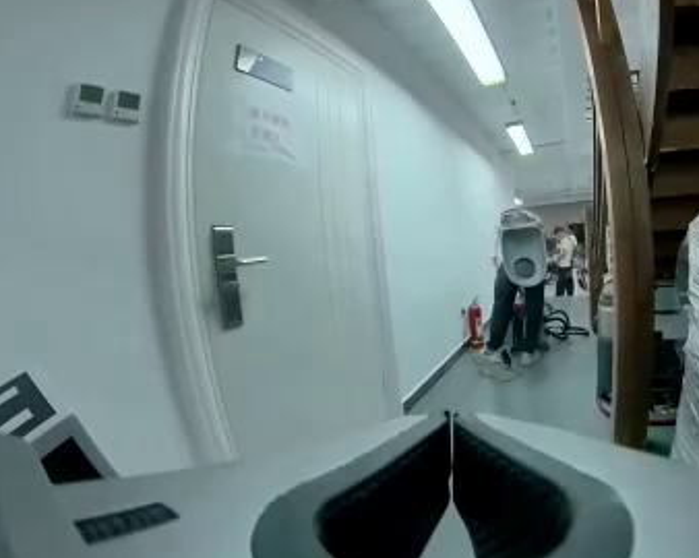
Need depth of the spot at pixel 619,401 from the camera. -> 1.06 m
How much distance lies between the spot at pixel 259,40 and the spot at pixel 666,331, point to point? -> 2.58 m
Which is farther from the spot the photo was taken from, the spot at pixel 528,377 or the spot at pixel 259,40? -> the spot at pixel 528,377
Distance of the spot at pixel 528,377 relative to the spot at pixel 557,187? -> 3.49 m
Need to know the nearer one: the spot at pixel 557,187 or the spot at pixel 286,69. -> the spot at pixel 286,69
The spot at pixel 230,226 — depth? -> 1.28 m
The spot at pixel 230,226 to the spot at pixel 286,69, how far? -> 0.86 m
